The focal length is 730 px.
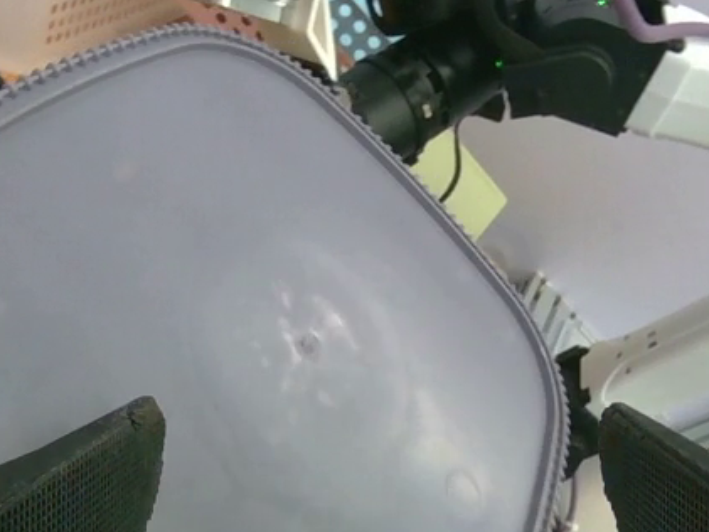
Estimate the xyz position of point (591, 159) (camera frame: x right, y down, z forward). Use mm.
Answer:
(270, -121, 827)

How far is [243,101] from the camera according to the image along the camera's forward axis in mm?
229

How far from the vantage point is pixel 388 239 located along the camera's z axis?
0.24 metres

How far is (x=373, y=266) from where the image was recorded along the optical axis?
23.0 cm

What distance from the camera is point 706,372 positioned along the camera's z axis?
512 millimetres

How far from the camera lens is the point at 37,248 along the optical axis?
6.15 inches

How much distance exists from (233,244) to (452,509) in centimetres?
9.5

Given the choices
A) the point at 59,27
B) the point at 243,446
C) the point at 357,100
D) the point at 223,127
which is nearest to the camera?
the point at 243,446

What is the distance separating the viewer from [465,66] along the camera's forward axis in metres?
0.40

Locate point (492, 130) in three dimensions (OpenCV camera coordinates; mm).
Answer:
(162, -157, 860)

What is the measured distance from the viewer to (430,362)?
225 mm

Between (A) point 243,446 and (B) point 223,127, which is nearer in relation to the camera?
(A) point 243,446

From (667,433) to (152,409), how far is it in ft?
0.31

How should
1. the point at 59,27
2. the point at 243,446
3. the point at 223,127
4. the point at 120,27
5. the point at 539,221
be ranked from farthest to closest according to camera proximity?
the point at 539,221
the point at 120,27
the point at 59,27
the point at 223,127
the point at 243,446

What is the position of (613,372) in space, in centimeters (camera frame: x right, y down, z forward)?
(20.1, 8.3, 55.2)

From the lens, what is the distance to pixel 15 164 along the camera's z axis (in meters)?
0.16

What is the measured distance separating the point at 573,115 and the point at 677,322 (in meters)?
0.22

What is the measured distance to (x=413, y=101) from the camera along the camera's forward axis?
15.26 inches

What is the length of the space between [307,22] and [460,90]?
98 mm

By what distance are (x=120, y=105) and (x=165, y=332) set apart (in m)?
0.06

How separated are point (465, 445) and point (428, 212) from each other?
0.292ft

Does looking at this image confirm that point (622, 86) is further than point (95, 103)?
Yes

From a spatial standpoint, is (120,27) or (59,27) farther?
(120,27)
